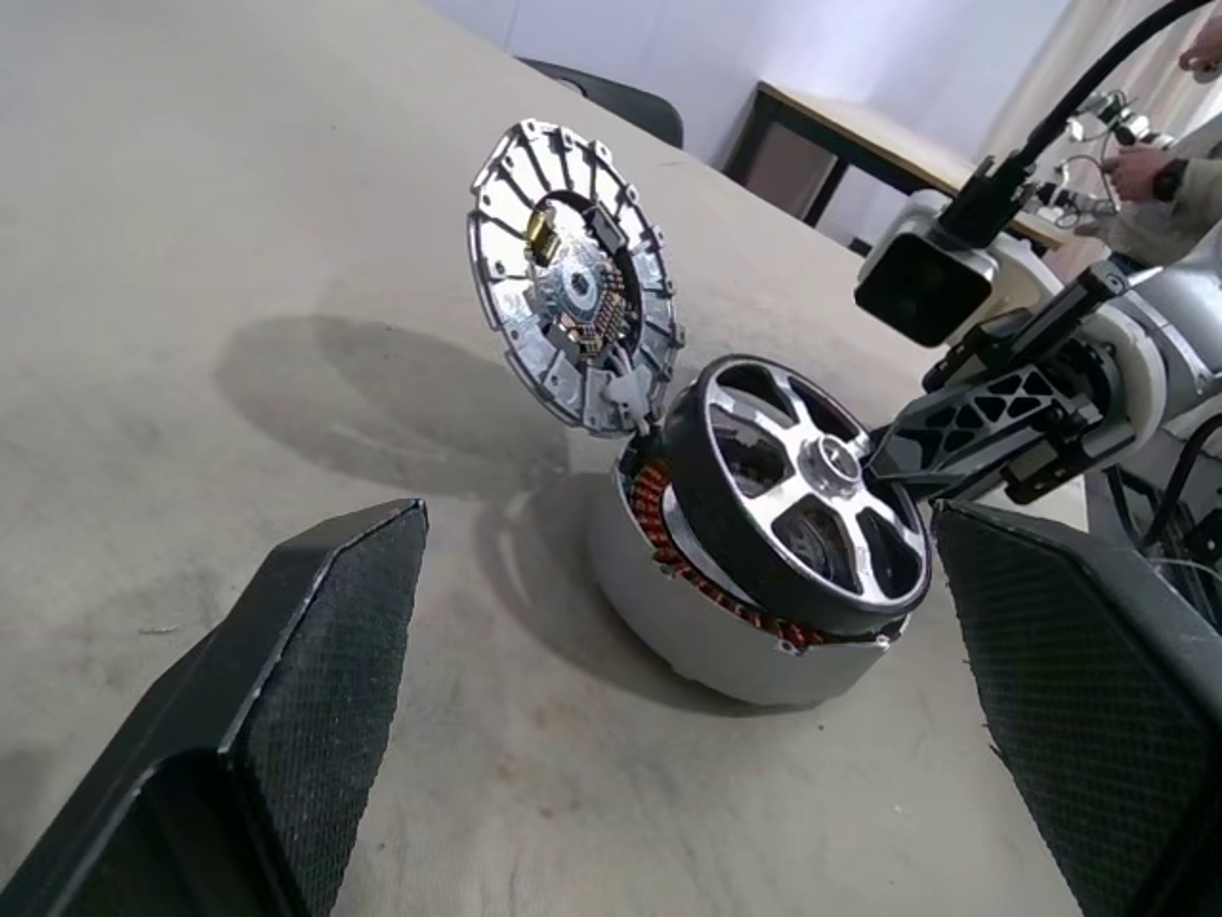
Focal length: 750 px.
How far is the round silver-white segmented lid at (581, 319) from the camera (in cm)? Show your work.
Physical span ≈ 7.9 cm
Edges: (535, 121), (609, 436)
Span in the image = √((609 - 535)² + (436 - 121)²) = 324 px
Depth = focal length · physical span / span in the image = 750 · 7.9 / 324 = 18.3 cm
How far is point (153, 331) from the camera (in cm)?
21.0
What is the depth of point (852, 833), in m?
0.170
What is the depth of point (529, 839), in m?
0.139
